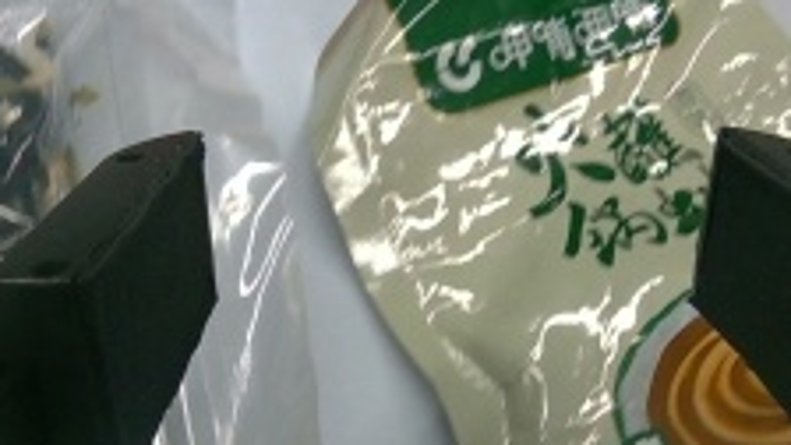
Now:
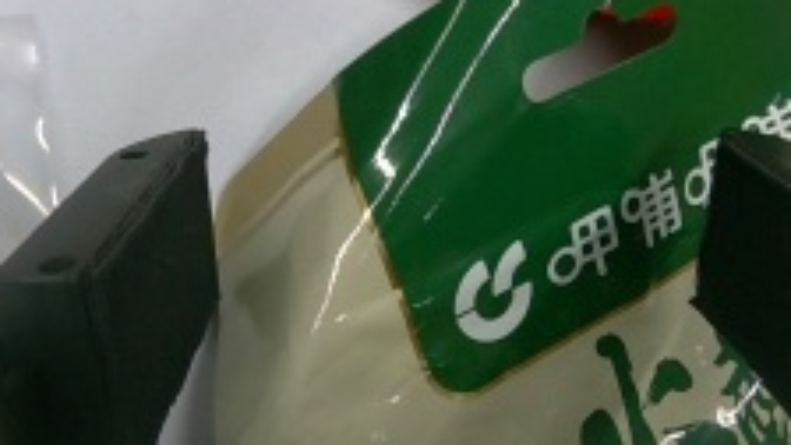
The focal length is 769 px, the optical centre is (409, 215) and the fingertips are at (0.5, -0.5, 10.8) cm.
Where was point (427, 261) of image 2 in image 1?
[422, 39]
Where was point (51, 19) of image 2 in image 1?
out of view
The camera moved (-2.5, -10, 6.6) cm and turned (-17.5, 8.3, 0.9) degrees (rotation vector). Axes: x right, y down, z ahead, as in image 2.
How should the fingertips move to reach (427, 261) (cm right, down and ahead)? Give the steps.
Same point in image 1: (422, 39)
Lens distortion: small
With the camera's turn undone = (422, 39) rotated by (17.5, -8.3, -0.9) degrees = (298, -239)
Parallax in y = -239 - 261 = -500 px
Pixels from centre = -239 - 215 = -454 px
Depth = (focal length * move down - pixels from centre * move ahead) / parallax = (769 * (-10) - (-454) * 6.6) / (-500) = (-7690 - (-2996.4)) / (-500) = -4693.6 / (-500) = 9.4 cm
Right of the camera = (x - centre x) * depth / focal length = (427 - 409) * 9.4 / 769 = 0.2 cm
Down from the camera = (y - centre y) * depth / focal length = (261 - 215) * 9.4 / 769 = 0.6 cm
From the fingertips = (right, down, depth) - fingertips = (0.2, 0.6, 9.4) - (0.5, -0.5, 10.8) = (-0.3, 1.1, -1.4) cm
If I closed now, would that point be between the fingertips? yes
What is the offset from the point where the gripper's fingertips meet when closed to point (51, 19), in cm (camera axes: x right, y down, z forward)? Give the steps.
Same point in image 1: out of view, so can't triangulate
Estimated depth ~ 11.5 cm
Right of the camera = (x - centre x) * depth / focal length = (51 - 409) * 11.5 / 769 = -5.4 cm
Down from the camera = (y - centre y) * depth / focal length = (19 - 215) * 11.5 / 769 = -2.9 cm
From the fingertips = (right, down, depth) - fingertips = (-5.4, -2.9, 11.5) - (0.5, -0.5, 10.8) = (-5.9, -2.4, 0.7) cm
If I closed now, would that point be between the fingertips? no
